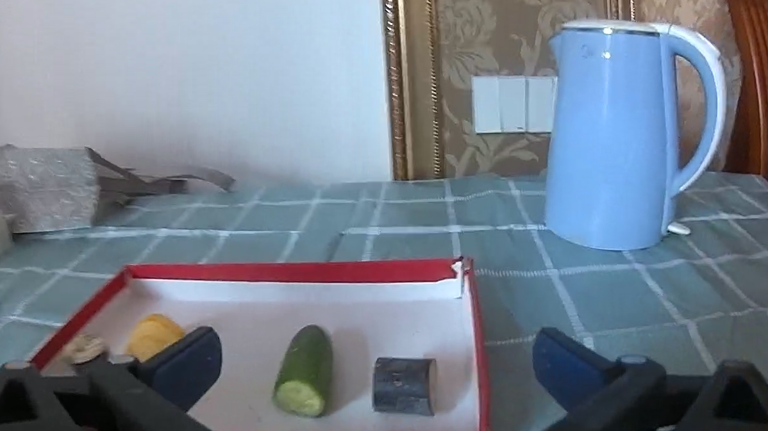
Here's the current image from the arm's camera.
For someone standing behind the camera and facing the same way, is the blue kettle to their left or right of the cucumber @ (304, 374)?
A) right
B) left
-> A
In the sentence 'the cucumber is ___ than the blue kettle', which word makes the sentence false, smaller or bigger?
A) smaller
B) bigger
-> B
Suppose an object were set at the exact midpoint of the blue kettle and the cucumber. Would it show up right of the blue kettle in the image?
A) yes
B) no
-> B
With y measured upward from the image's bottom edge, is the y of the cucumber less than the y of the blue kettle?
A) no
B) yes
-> B
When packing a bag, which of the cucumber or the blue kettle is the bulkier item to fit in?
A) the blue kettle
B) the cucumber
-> A
